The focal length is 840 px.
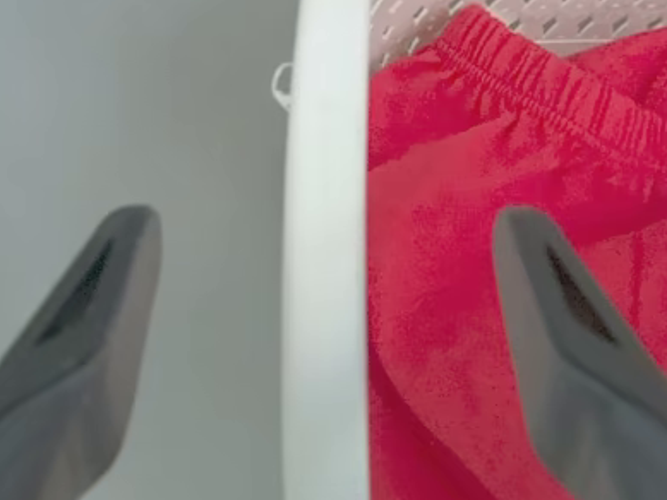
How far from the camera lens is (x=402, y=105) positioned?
0.659 feet

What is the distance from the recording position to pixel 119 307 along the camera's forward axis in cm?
8.6

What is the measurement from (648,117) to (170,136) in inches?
5.33

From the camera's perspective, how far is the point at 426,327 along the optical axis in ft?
0.595

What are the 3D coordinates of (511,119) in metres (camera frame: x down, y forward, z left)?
(-0.031, 0.194, -0.041)

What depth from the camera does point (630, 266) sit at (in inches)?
7.26

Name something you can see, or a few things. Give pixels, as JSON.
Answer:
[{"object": "white handle", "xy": [328, 488]}]

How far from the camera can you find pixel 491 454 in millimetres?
174

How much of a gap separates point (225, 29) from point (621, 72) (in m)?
0.119

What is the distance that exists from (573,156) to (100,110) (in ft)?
0.460

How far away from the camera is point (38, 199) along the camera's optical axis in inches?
9.63

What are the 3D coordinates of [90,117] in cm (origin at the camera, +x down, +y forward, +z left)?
(-4.1, 25.0, 7.4)

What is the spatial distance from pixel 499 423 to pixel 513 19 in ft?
0.342

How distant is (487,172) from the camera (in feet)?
0.628

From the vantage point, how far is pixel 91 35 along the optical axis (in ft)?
0.828
